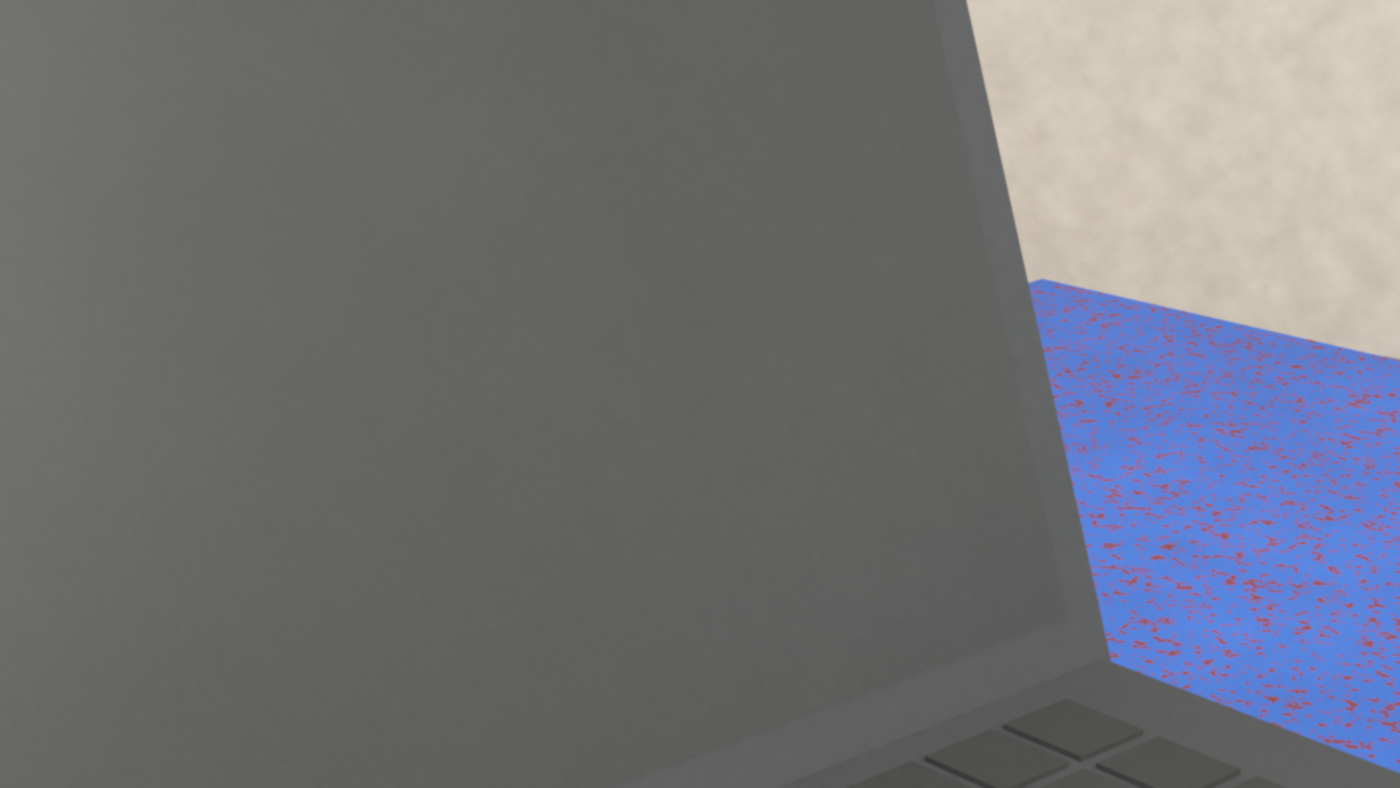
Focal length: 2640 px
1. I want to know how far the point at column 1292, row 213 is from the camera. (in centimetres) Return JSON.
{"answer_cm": 333.5}
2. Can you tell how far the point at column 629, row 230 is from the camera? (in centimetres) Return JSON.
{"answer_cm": 39.9}
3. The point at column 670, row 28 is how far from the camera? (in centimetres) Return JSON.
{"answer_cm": 40.9}
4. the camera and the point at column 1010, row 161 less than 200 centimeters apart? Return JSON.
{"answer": false}
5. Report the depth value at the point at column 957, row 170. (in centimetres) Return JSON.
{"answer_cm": 44.8}
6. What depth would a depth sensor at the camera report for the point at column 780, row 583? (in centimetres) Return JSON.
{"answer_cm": 41.0}
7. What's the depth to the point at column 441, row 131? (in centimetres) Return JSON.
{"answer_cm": 37.8}
